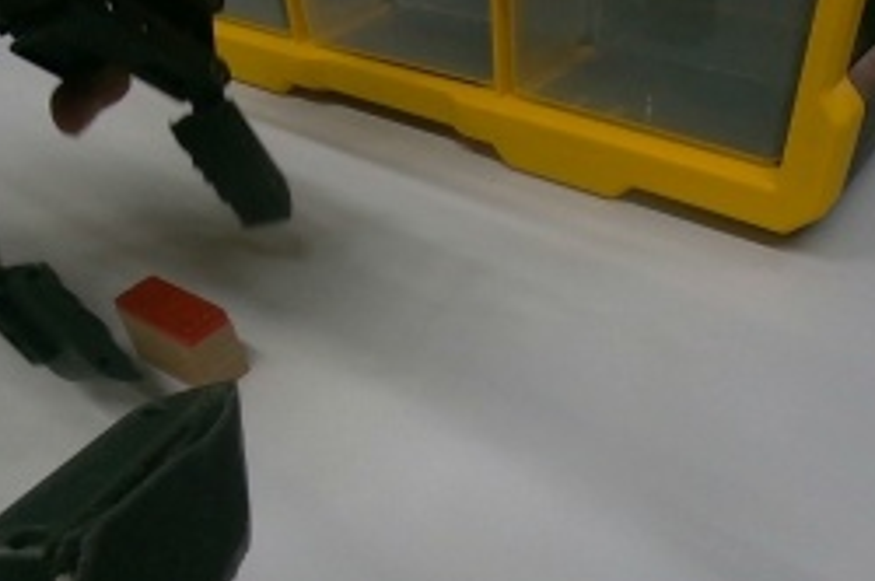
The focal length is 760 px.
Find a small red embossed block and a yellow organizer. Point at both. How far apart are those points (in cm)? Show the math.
Small red embossed block: at (180, 327), depth ≈ 21.5 cm
Yellow organizer: at (701, 82), depth ≈ 25.5 cm
Difference across the image ≈ 18.0 cm
Depth difference = 25.5 − 21.5 = 4.0 cm
Distance = √(difference across the image² + depth difference²) = √(18.0² + 4.0²) = 18.4 cm
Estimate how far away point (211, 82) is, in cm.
22.4
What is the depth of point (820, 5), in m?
0.217
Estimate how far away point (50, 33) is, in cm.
19.7
